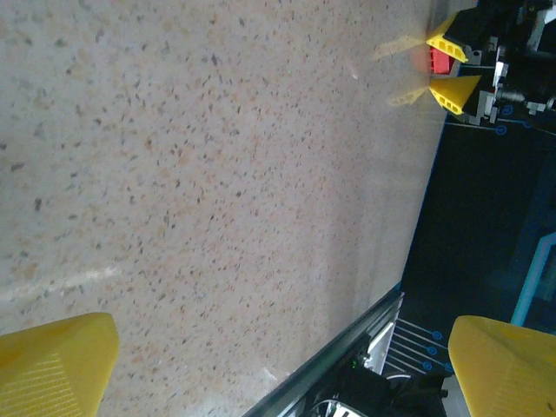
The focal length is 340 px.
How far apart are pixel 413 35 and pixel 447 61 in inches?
3.58

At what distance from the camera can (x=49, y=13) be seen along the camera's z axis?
0.338 ft

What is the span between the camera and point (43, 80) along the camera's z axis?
107mm

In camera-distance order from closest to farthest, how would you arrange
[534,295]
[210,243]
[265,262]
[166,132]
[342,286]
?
[166,132]
[210,243]
[265,262]
[342,286]
[534,295]

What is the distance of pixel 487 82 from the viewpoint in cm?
38.7

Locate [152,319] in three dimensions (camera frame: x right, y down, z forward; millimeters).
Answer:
(-63, 56, 170)

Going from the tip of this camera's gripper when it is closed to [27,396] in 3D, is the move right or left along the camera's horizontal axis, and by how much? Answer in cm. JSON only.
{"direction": "left", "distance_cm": 4.8}

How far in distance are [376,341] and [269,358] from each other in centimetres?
41.1

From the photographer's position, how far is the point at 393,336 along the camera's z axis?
748 mm

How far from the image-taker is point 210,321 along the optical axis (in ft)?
0.69

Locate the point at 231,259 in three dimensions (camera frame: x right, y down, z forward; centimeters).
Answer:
(-2.9, 3.2, 21.0)

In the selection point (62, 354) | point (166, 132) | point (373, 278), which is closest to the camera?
point (62, 354)

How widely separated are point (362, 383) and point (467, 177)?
44.2cm

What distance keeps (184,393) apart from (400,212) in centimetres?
42.2

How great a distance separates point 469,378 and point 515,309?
2.243ft

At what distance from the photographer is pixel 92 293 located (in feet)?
0.46

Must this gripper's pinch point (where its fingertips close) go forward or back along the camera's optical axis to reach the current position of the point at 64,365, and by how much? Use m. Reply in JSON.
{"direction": "back", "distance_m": 0.020}

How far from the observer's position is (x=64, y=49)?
0.11 meters

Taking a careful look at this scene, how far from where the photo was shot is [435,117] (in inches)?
21.81

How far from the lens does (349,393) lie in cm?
44.6

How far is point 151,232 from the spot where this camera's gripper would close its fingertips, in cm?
9.0

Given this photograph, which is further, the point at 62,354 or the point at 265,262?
the point at 265,262

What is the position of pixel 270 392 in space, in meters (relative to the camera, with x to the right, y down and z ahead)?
(-0.007, 0.170, 0.310)

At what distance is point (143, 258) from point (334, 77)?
0.19 m

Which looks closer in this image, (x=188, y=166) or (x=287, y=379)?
(x=188, y=166)

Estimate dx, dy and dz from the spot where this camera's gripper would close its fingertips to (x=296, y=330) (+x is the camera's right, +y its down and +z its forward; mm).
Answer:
(17, 82, 228)

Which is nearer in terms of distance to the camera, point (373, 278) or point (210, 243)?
point (210, 243)
